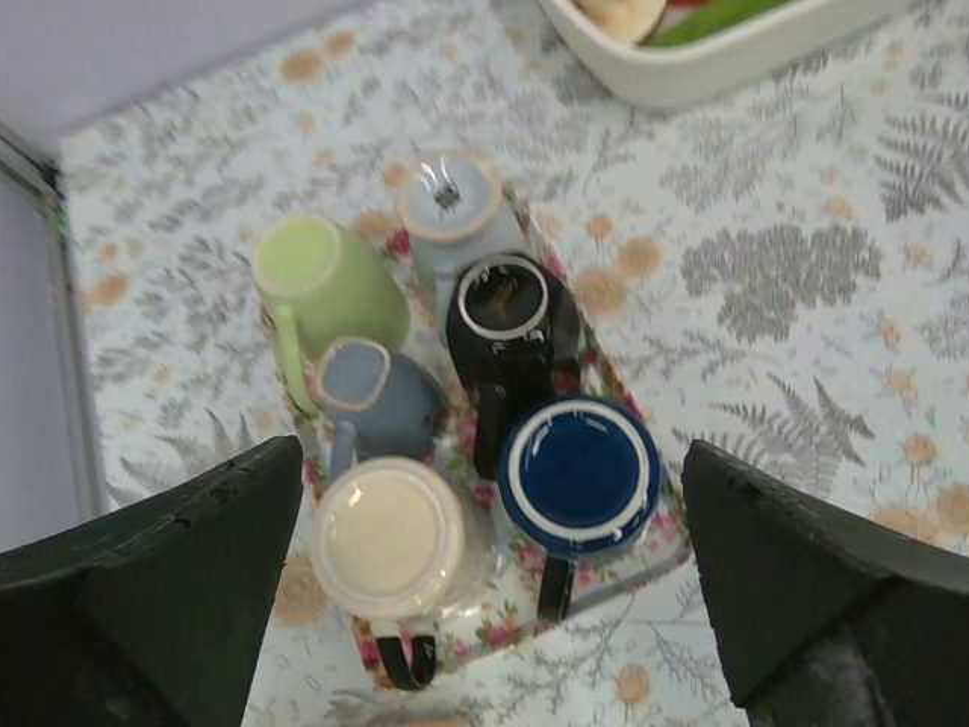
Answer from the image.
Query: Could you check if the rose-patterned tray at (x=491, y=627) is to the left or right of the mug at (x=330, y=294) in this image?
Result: Right.
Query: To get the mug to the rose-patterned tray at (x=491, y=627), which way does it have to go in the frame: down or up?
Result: Down.
